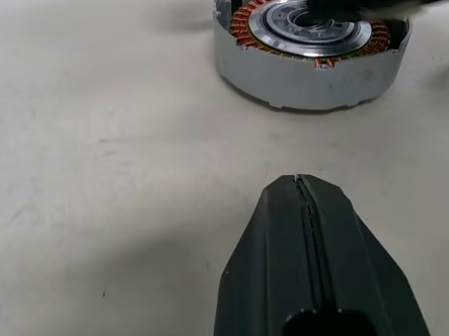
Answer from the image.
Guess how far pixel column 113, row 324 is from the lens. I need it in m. 0.116m
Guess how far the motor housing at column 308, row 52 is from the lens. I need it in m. 0.170m
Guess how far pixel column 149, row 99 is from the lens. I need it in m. 0.187m
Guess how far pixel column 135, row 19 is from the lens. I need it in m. 0.242m
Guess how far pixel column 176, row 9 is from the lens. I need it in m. 0.251m
